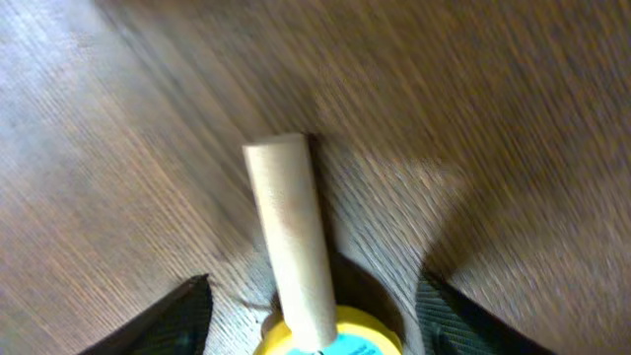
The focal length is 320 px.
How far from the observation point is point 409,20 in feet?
0.256

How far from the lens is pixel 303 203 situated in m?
0.083

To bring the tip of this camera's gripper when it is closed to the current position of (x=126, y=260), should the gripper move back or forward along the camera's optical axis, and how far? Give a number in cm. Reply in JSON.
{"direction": "forward", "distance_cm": 1.9}

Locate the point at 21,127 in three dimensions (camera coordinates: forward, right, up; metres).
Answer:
(0.103, -0.097, 0.017)

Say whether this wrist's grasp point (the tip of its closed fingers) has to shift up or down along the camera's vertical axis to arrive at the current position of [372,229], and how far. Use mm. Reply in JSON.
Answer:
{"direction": "up", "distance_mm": 18}

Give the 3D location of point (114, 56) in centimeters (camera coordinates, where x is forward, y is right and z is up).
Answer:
(9.2, -5.9, 3.5)

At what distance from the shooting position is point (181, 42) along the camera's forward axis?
88mm

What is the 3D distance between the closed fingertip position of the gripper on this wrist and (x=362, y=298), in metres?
0.020

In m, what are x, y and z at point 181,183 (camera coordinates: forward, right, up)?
(0.102, -0.043, -0.002)

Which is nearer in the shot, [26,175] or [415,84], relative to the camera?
[415,84]

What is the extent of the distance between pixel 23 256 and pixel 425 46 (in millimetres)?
159

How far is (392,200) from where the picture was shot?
0.094 metres

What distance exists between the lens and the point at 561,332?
0.099 meters

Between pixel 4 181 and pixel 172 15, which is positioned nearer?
pixel 172 15

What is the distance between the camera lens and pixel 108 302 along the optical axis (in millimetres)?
122

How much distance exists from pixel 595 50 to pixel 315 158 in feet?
0.239

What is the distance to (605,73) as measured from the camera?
0.076m

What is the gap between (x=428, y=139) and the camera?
0.283 feet

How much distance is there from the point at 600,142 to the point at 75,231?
0.540 ft

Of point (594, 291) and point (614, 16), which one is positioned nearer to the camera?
point (614, 16)

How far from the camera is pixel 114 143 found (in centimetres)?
10.1

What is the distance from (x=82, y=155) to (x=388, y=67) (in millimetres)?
100

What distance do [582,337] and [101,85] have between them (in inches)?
6.54

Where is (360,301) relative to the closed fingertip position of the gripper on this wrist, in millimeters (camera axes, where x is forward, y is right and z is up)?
(10, 15, -7)

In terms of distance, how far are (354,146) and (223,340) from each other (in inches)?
3.51
